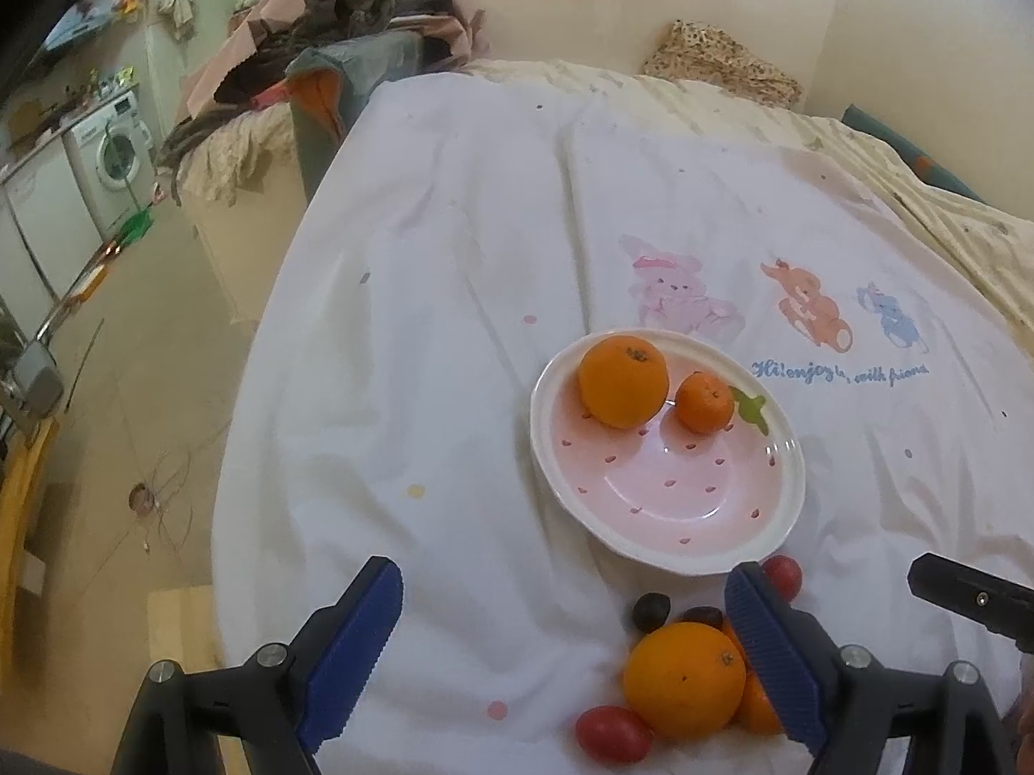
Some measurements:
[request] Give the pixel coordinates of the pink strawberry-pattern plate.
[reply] (702, 487)
